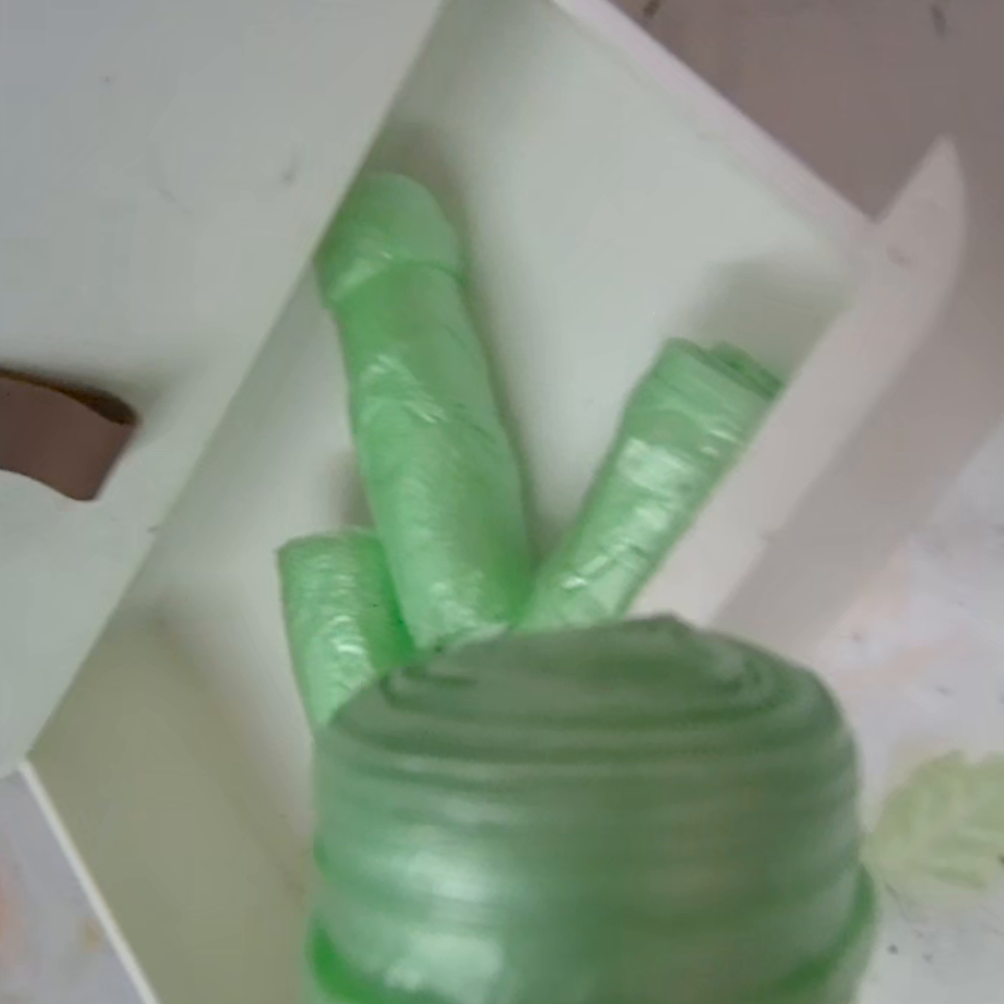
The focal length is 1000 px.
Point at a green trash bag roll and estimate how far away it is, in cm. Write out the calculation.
Pixel: (439, 463)
Opposite edges: (351, 426), (492, 387)
Apparent size = √((492 - 351)² + (426 - 387)²) = 146 px
Real size ≈ 3.6 cm
Distance from the camera = focal length · real size / apparent size = 1000 · 3.6 / 146 = 24.7 cm
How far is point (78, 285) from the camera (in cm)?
18.8
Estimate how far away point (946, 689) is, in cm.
22.5
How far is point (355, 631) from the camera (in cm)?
25.5
